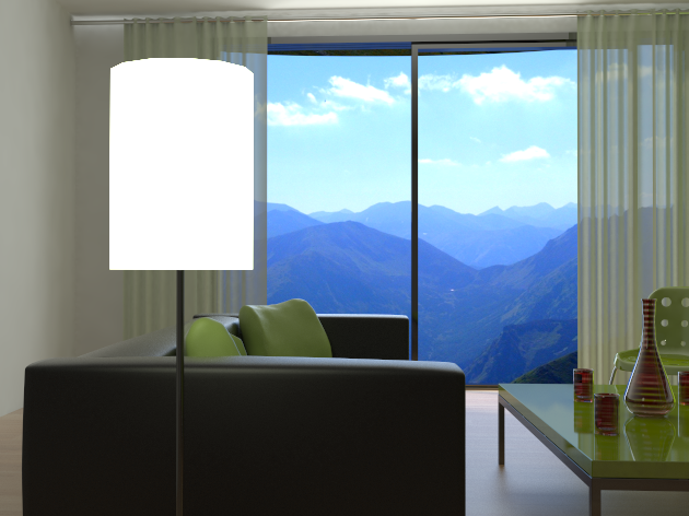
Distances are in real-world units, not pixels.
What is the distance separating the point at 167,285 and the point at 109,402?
461 centimetres

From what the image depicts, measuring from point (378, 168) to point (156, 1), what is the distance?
22.4ft

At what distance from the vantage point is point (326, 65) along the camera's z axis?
512 inches

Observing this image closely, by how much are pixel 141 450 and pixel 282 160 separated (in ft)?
35.7

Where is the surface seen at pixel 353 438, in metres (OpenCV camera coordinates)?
(0.02, 0.40, 2.17)

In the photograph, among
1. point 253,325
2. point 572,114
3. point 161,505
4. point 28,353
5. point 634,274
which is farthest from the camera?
point 572,114

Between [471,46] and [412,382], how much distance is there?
5064mm

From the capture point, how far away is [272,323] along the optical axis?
4.26 meters

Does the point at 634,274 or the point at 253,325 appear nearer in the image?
the point at 253,325

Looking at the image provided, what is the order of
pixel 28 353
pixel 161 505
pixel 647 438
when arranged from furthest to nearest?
pixel 28 353, pixel 647 438, pixel 161 505

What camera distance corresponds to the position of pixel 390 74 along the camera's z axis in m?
13.0

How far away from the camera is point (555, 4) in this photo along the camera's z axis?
6683mm

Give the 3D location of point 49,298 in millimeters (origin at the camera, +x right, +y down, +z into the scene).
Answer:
(-1938, 270, 6276)

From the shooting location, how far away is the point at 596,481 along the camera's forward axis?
2586 mm

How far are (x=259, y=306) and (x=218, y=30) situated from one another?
3030 millimetres

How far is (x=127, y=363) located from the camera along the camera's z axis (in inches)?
86.9

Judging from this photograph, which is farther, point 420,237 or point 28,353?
point 420,237

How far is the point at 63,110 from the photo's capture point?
21.6 feet

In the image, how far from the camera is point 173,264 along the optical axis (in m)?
1.79

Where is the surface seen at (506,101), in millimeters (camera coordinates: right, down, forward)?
(2134, -2070, 12936)

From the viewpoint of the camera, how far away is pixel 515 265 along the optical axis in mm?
12893

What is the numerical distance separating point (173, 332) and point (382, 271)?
9792 millimetres
